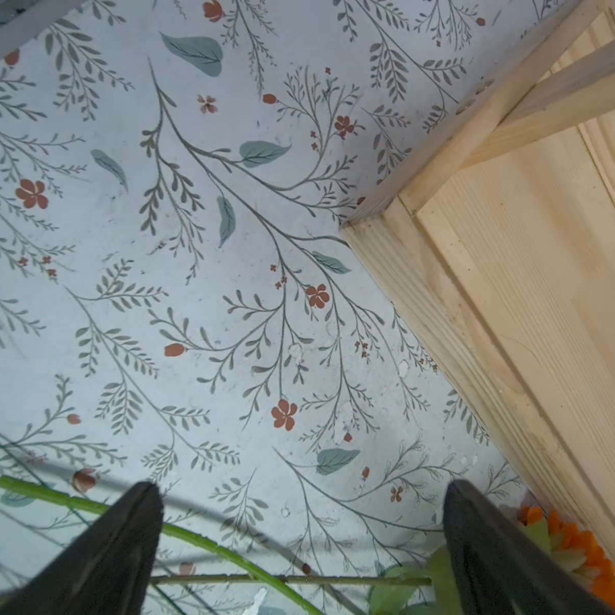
[request] Which vertical edge of the picture, right or left, is nearest to the sunflower at 572,547?
[A] right
[B] left
[reply] [A] right
[request] To get the sunflower at 572,547 out of the picture by the shortest sideways route, do I slide it left or right?
[A] left
[B] right
[reply] [B] right
[request] Splitting the image down the middle, would the left piece hold more or less of the wooden rack at 534,242 than the right piece?
[A] more
[B] less
[reply] [B] less
